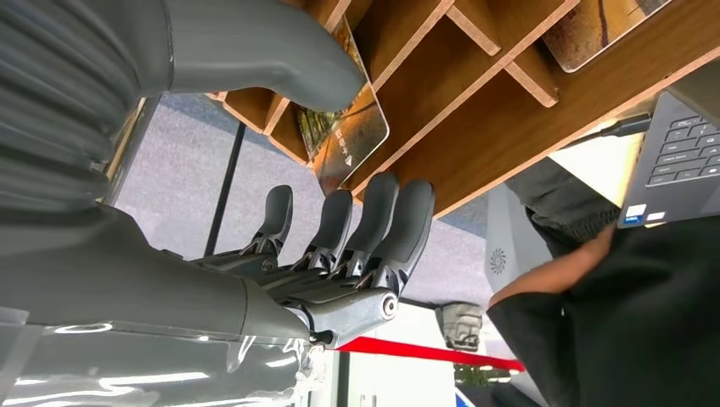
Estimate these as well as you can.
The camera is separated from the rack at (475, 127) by 6 inches.
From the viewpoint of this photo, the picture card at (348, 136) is 6 inches away.
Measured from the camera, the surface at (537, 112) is 5 inches away.
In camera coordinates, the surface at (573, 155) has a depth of 13 inches.
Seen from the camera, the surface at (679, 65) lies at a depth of 4 inches.
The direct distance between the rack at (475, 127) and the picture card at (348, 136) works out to 2 inches.
